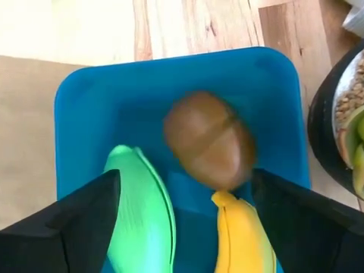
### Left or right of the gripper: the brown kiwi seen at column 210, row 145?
Going by the photo, right.

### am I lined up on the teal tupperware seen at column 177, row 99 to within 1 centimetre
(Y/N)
N

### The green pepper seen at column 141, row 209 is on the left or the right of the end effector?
The green pepper seen at column 141, row 209? left.

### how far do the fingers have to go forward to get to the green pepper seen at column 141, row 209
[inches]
Approx. 1.0 inches.

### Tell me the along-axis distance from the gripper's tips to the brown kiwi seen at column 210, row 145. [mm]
Roughly 39 millimetres.

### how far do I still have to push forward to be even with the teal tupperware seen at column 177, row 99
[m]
0.073 metres.

